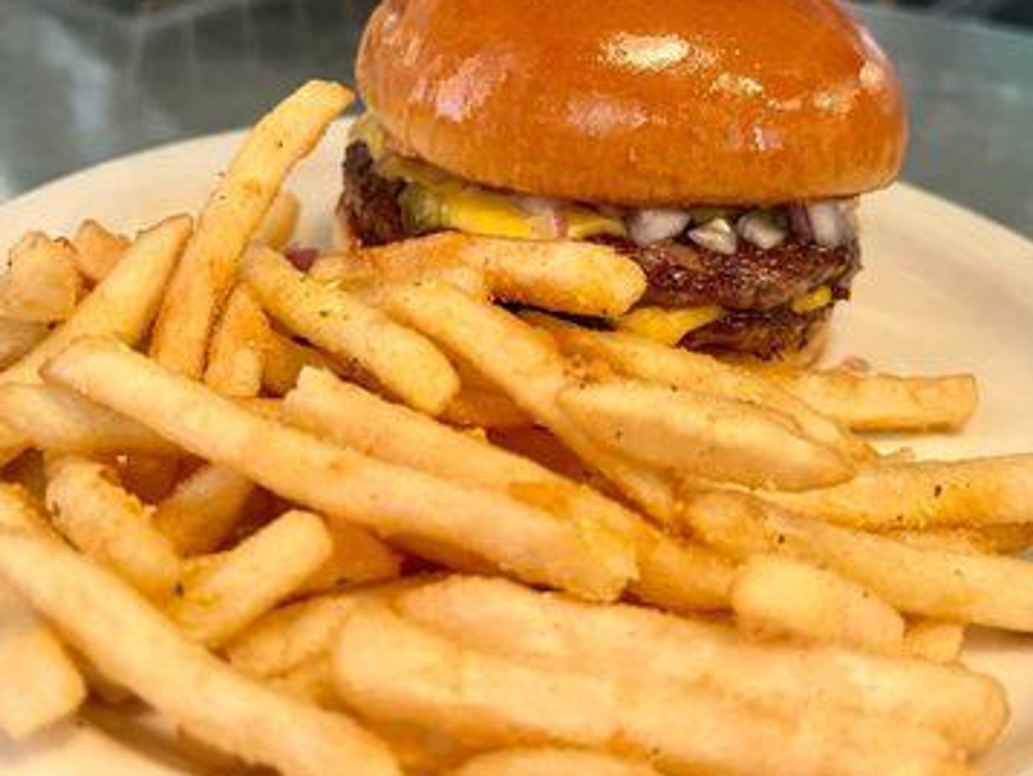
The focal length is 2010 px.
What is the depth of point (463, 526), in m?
0.295
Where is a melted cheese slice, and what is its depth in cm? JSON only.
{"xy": [486, 206], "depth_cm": 39.9}
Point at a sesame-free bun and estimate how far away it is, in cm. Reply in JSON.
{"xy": [630, 70], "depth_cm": 38.5}
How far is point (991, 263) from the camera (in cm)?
44.1
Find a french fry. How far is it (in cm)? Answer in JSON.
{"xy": [708, 659], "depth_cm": 29.1}
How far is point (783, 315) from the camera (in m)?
0.403
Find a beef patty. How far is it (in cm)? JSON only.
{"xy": [667, 269], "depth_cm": 39.1}
